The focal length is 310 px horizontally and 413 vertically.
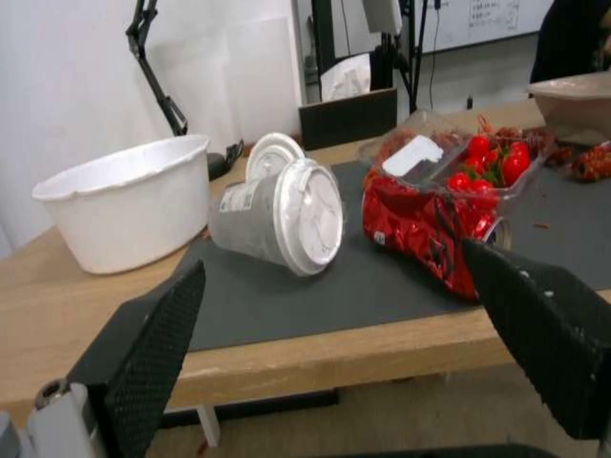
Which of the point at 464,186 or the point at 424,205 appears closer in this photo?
the point at 424,205

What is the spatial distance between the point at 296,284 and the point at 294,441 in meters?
0.911

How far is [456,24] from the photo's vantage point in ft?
7.594

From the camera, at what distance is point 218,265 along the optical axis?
1.185ft

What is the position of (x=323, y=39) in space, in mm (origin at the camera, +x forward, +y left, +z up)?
(881, -56, 413)

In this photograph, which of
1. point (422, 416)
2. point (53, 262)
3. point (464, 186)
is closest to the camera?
point (464, 186)

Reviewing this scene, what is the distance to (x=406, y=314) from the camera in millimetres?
244

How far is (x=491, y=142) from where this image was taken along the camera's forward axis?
0.420m

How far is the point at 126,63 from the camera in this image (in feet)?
2.528

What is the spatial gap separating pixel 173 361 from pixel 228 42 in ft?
2.365

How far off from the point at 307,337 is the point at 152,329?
17.1 cm

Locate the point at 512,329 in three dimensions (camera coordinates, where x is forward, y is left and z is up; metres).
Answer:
(0.088, -0.060, -0.021)

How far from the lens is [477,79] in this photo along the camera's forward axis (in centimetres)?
261.6

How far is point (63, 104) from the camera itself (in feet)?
2.626

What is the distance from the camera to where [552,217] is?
33.2 cm

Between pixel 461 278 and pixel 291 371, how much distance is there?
0.138m

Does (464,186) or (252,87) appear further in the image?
(252,87)

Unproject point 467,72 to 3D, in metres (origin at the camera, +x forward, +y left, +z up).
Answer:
(2.599, -1.390, 1.014)

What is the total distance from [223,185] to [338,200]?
0.364 m

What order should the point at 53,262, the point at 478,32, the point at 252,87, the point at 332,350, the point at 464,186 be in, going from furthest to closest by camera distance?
the point at 478,32 > the point at 252,87 > the point at 53,262 > the point at 464,186 > the point at 332,350

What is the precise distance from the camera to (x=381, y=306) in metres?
0.257

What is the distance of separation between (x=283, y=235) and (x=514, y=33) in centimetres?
287.5

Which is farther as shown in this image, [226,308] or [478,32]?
[478,32]
